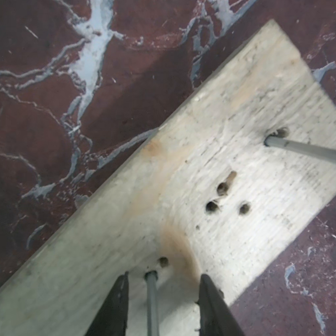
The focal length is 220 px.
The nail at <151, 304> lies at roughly 9.2cm from the camera.
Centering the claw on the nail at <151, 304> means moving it 0.5cm to the left and 0.4cm down.
